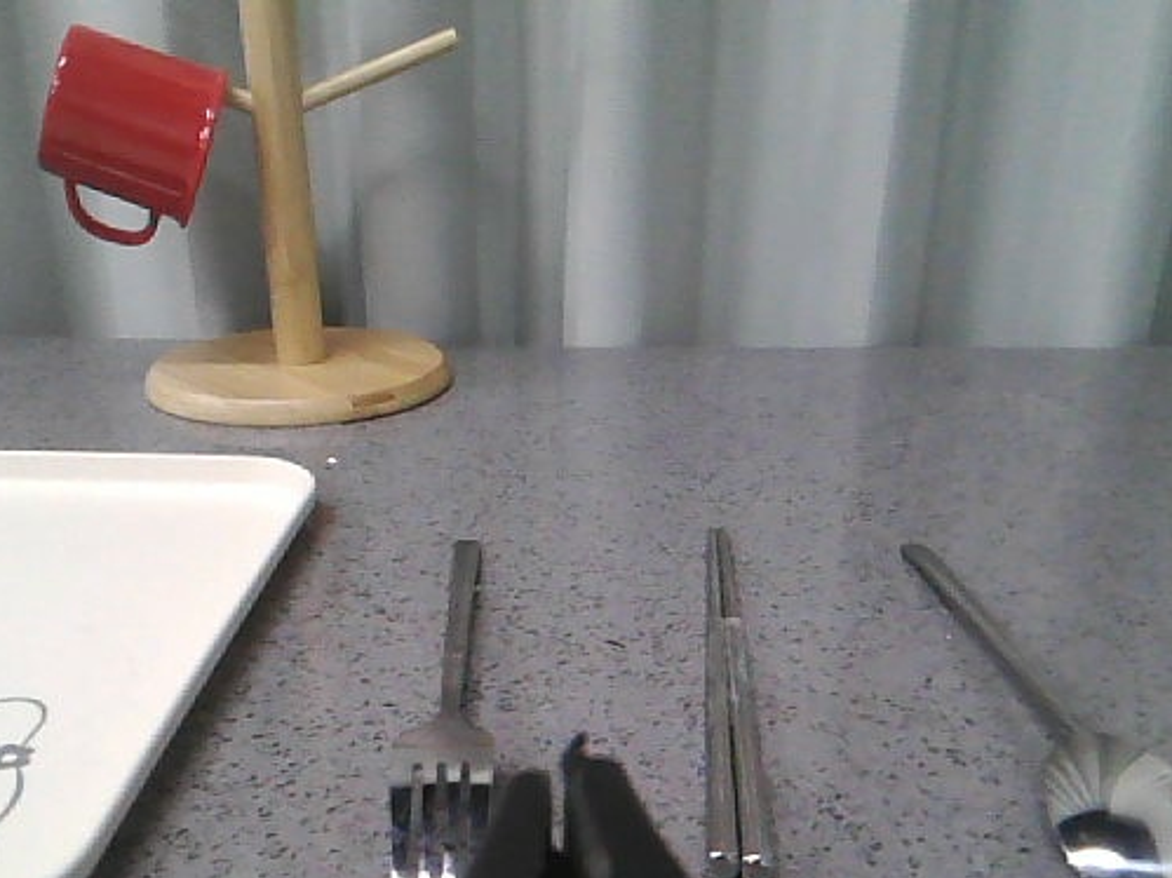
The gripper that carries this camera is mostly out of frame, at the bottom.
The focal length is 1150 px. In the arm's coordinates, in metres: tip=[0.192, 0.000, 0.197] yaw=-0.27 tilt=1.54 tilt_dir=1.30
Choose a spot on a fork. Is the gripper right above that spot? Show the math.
Fork: pixel (447, 731)
Where the gripper would land: below the picture
Error right in the picture ≈ -0.030 m
Error up in the picture ≈ 0.147 m
Picture right, in the arm's axes = (cos(yaw), sin(yaw)) = (cos(-0.27), sin(-0.27)) = (0.964, -0.267)
Picture up, in the arm's axes = (-sin(yaw), cos(yaw)) = (0.267, 0.964)
Move = error right × picture right + error up × picture up = -0.030 × (0.964, -0.267) + 0.147 × (0.267, 0.964) = (0.010, 0.150) m
Goal = tip + move = (0.192, 0.000) + (0.010, 0.150) = (0.202, 0.150) m
Distance to move = √(0.010² + 0.150²) = 0.150 m
Lined up (within 0.02 m)? 0.150 ≥ 0.02, so no
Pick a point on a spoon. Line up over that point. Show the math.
Spoon: pixel (1083, 750)
Where the gripper would land: below the picture
Error right in the picture ≈ 0.125 m
Error up in the picture ≈ 0.149 m
Picture right, in the arm's axes = (cos(yaw), sin(yaw)) = (cos(-0.27), sin(-0.27)) = (0.964, -0.267)
Picture up, in the arm's axes = (-sin(yaw), cos(yaw)) = (0.267, 0.964)
Move = error right × picture right + error up × picture up = 0.125 × (0.964, -0.267) + 0.149 × (0.267, 0.964) = (0.160, 0.110) m
Goal = tip + move = (0.192, 0.000) + (0.160, 0.110) = (0.352, 0.110) m
Distance to move = √(0.160² + 0.110²) = 0.194 m
Lined up to begin with (within 0.02 m)? 0.194 ≥ 0.02, so no
